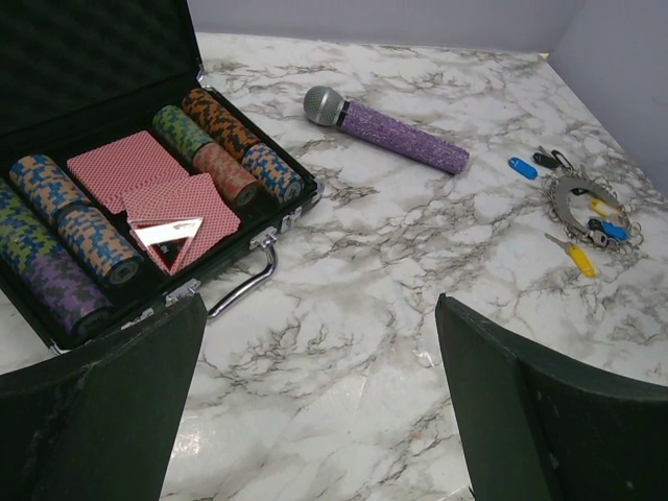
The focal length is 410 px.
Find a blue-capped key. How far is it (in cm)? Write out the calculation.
Position in the image: (518, 164)
Edge pixels: (509, 159), (535, 176)
Apparent size = √((535 − 509)² + (176 − 159)²) = 31 px
Actual size ≈ 4.8 cm
Depth = focal length × actual size / apparent size = 410 × 4.8 / 31 = 63.5 cm
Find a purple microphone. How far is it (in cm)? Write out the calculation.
Position in the image: (326, 109)
Edge pixels: (304, 97), (463, 169)
Apparent size = √((463 − 304)² + (169 − 97)²) = 175 px
Actual size ≈ 23.9 cm
Depth = focal length × actual size / apparent size = 410 × 23.9 / 175 = 56.0 cm
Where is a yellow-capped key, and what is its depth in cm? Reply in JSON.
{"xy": [574, 251], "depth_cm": 57.1}
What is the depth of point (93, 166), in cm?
41.0
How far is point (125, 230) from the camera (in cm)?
38.8
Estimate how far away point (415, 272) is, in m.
0.479
